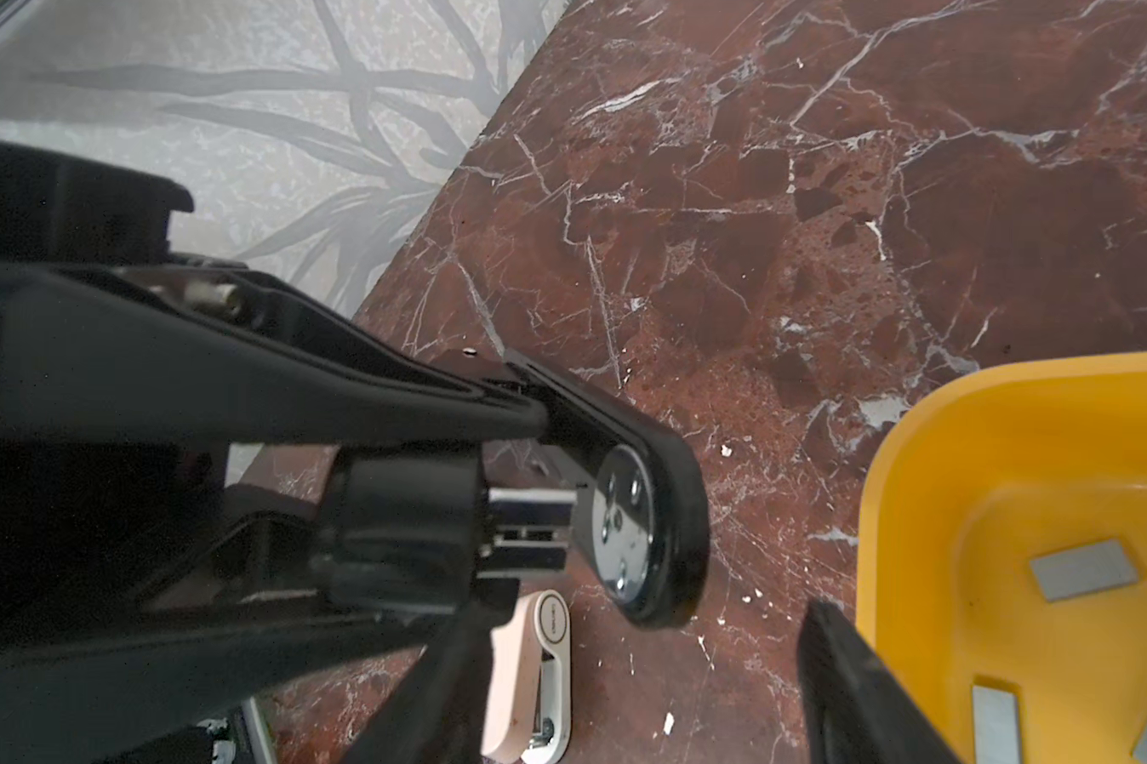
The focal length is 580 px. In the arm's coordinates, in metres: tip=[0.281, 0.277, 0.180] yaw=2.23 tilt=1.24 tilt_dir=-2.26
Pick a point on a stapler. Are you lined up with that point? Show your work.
Stapler: at (514, 682)
Going straight down, the gripper lands at: (664, 640)
Error right in the image ≈ -0.149 m
Error up in the image ≈ 0.022 m (as if seen from straight overhead; perspective puts the point's pixel below the landing spot)
Image right, in the arm's axes = (cos(yaw), sin(yaw)) = (cos(2.23), sin(2.23)) = (-0.612, 0.790)
Image up, in the arm's axes = (-sin(yaw), cos(yaw)) = (-0.790, -0.612)
Move = error right × image right + error up × image up = -0.149 × (-0.612, 0.790) + 0.022 × (-0.790, -0.612) = (0.074, -0.131) m
Target = tip + move = (0.281, 0.277) + (0.074, -0.131) = (0.355, 0.146) m
Length of the move = √(0.074² + (-0.131)²) = 0.150 m
Lined up (within 0.02 m)? 0.150 ≥ 0.02, so no
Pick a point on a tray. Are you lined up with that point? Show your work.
Tray: at (1081, 421)
Going straight down, the gripper lands at: (664, 640)
Error right in the image ≈ 0.088 m
Error up in the image ≈ 0.066 m
Image right, in the arm's axes = (cos(yaw), sin(yaw)) = (cos(2.23), sin(2.23)) = (-0.612, 0.790)
Image up, in the arm's axes = (-sin(yaw), cos(yaw)) = (-0.790, -0.612)
Move = error right × image right + error up × image up = 0.088 × (-0.612, 0.790) + 0.066 × (-0.790, -0.612) = (-0.106, 0.029) m
Target = tip + move = (0.281, 0.277) + (-0.106, 0.029) = (0.175, 0.306) m
Length of the move = √((-0.106)² + 0.029²) = 0.110 m
Lined up (within 0.02 m)? 0.110 ≥ 0.02, so no
